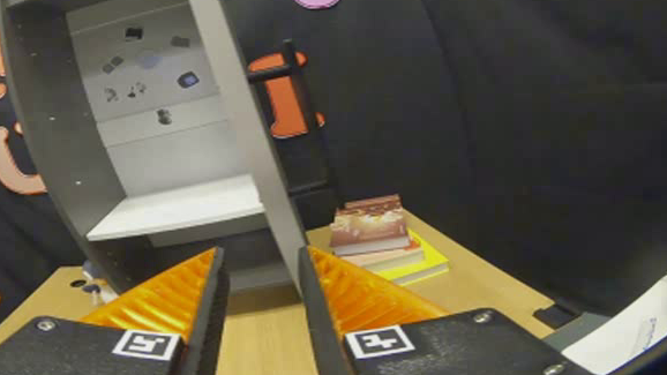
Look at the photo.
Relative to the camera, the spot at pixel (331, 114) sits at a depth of 998 mm.
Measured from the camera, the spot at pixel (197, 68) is 828 mm away.
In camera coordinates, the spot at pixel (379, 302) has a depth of 110 mm.
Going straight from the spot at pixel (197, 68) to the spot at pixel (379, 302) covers 901 mm.
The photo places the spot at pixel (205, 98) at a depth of 866 mm.
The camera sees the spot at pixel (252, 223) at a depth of 1050 mm.
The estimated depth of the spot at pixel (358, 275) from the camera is 131 mm.
